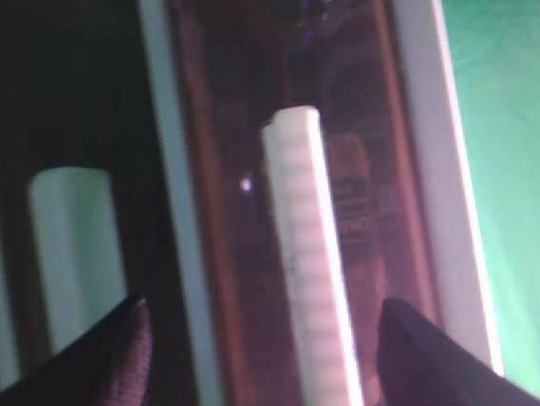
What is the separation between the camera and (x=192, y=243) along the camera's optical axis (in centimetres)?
17.1

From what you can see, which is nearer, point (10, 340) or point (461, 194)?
point (461, 194)

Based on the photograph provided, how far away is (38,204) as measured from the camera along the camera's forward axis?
0.17 meters

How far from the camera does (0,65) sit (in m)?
0.20

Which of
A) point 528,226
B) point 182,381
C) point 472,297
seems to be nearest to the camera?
point 472,297

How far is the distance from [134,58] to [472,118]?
27.9cm

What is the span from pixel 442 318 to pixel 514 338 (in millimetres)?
237

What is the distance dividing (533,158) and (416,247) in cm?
24.7

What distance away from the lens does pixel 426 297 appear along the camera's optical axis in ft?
0.53

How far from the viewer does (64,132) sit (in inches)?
7.60

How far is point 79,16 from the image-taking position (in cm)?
19.3

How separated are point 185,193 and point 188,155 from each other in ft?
0.05

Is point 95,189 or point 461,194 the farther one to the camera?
point 95,189

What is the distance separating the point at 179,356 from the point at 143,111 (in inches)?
3.72

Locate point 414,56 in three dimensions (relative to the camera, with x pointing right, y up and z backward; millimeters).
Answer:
(50, 50, -160)

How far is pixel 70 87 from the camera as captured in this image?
0.19 metres

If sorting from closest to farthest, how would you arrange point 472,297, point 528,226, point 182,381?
point 472,297 < point 182,381 < point 528,226

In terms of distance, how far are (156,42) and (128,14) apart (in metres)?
0.02

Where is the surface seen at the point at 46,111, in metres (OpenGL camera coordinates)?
(-0.093, 0.038, -0.195)

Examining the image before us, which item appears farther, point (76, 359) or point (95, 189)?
point (95, 189)

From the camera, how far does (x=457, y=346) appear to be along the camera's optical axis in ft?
0.31

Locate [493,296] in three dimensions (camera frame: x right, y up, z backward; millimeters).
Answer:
(167, -70, -356)

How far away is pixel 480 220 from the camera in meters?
0.36
